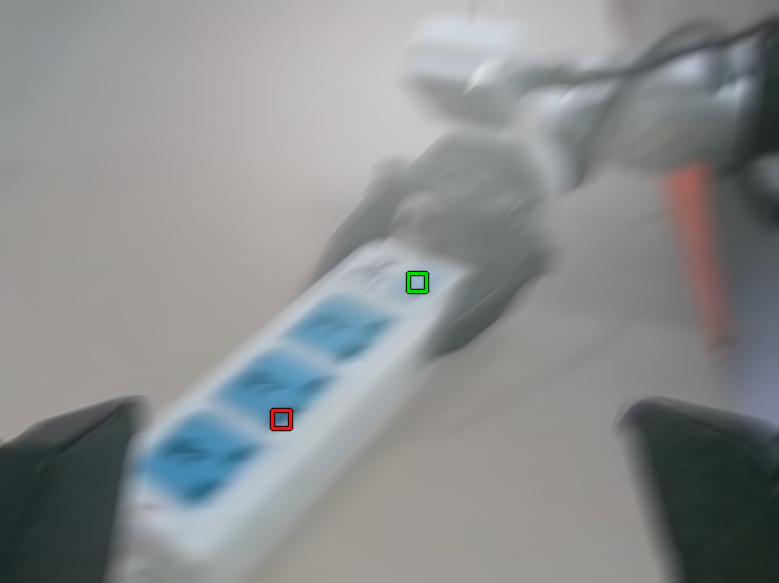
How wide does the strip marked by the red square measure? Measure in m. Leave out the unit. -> 0.064
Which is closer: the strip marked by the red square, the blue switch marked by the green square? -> strip
